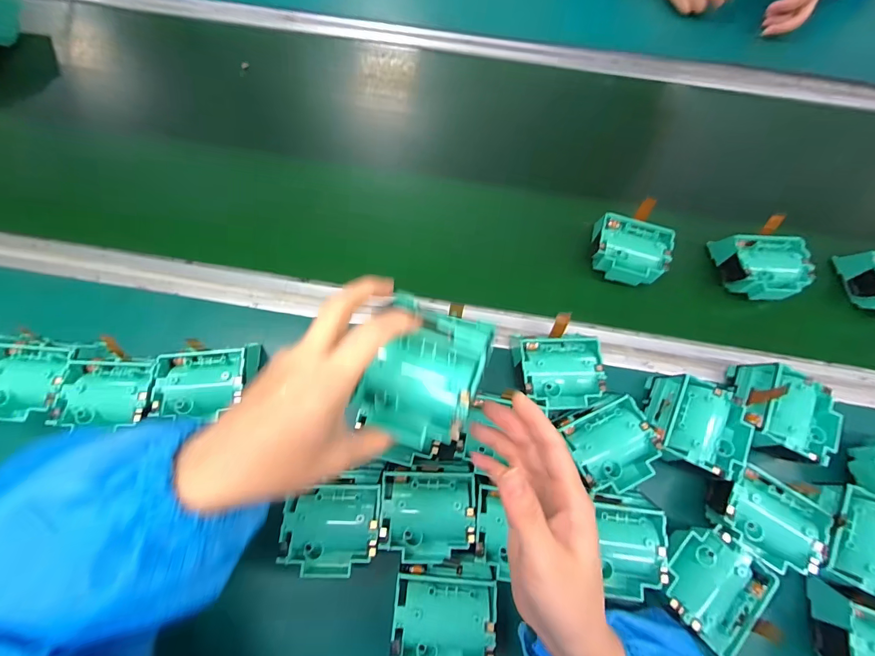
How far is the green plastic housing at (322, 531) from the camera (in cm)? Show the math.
Edges: (280, 531), (378, 531)
Actual span ≈ 7.7 cm
Span in pixels = 378 − 280 = 98 px
Focal length ≈ 390 px
Depth = focal length × actual span ÷ span in pixels = 390 × 7.7 ÷ 98 = 30.6 cm
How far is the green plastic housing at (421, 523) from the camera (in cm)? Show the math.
Edges: (380, 518), (475, 518)
Actual span ≈ 7.6 cm
Span in pixels = 475 − 380 = 95 px
Depth = focal length × actual span ÷ span in pixels = 390 × 7.6 ÷ 95 = 31.2 cm
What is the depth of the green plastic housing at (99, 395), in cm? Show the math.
Edges: (55, 397), (148, 397)
Actual span ≈ 8.4 cm
Span in pixels = 148 − 55 = 93 px
Depth = focal length × actual span ÷ span in pixels = 390 × 8.4 ÷ 93 = 35.2 cm
